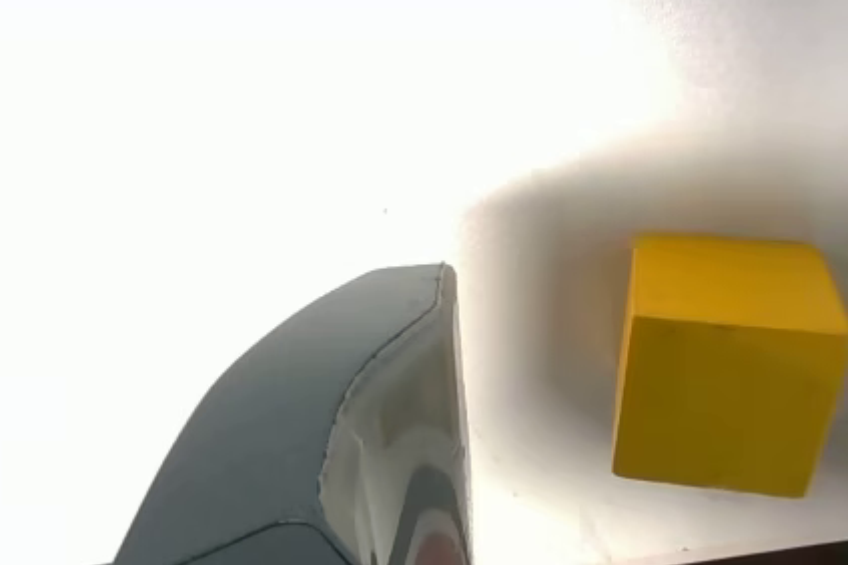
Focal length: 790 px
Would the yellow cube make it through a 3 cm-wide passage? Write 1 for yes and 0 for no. 0
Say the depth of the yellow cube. 14.5 cm, roughly.
